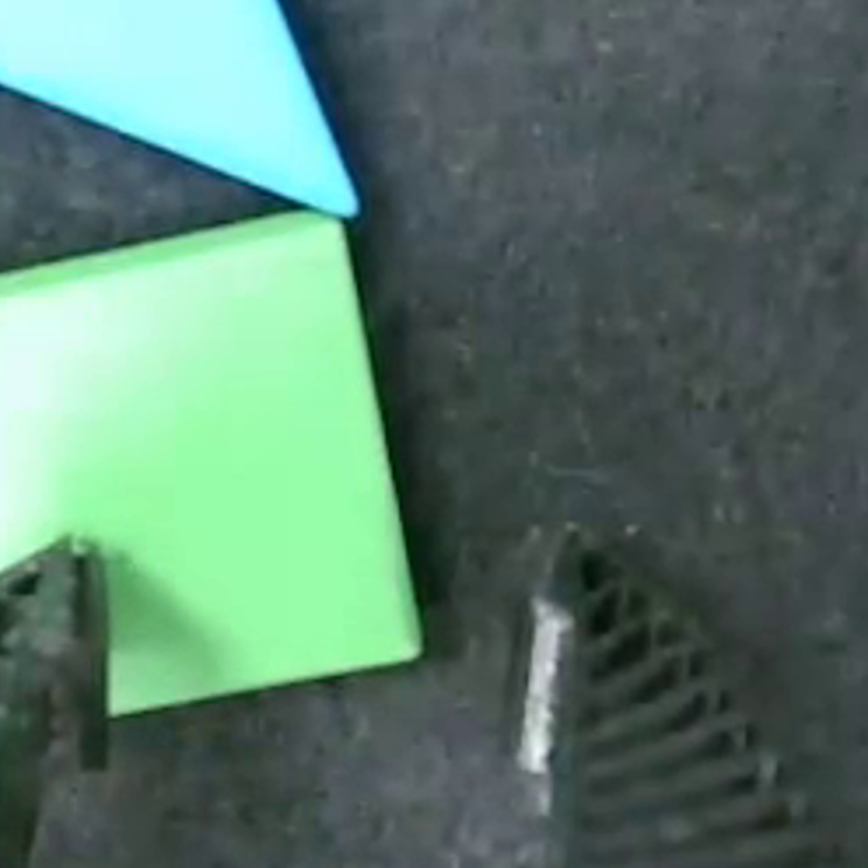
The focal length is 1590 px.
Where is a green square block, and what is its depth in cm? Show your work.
Location: (166, 400)
Edge pixels: (100, 255), (189, 698)
Size in the image = √((189 − 100)² + (698 − 255)²) = 452 px
Physical size ≈ 3.5 cm
Depth = focal length × physical size ÷ size in the image = 1590 × 3.5 ÷ 452 = 12.3 cm
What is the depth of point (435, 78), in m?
0.12
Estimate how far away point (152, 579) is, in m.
0.12
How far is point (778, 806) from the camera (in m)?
0.10
